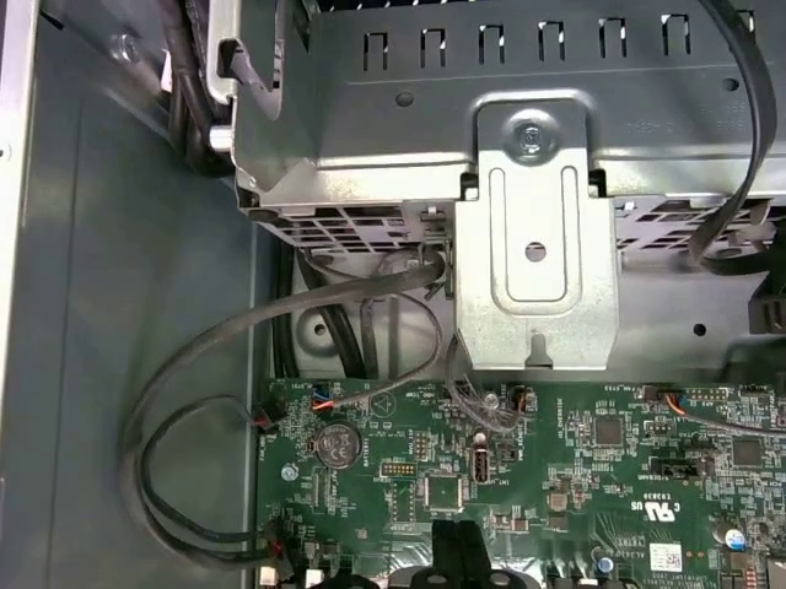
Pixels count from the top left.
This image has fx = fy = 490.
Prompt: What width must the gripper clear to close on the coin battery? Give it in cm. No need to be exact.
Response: 2

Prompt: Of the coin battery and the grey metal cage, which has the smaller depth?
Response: grey metal cage

